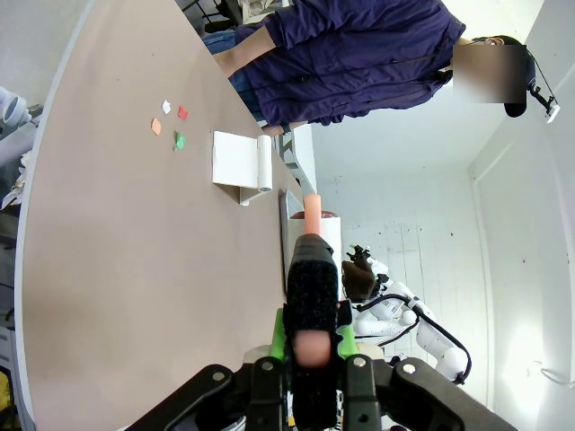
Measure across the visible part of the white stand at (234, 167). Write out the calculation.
Real size: about 10.7 cm
Edge pixels: (213, 167), (272, 169)
Size in pixels = sqrt((272 - 213)^2 + (169 - 167)^2) = 59 px
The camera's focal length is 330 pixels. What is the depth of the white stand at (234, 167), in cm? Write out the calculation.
Depth = focal length * real size / size in pixels = 330 * 10.7 / 59 = 59.8 cm
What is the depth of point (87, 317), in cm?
25.1
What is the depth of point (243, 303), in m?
0.632
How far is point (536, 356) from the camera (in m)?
2.155
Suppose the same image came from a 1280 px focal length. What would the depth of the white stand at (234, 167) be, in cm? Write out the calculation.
Depth = focal length * real size / size in pixels = 1280 * 10.7 / 59 = 232.1 cm
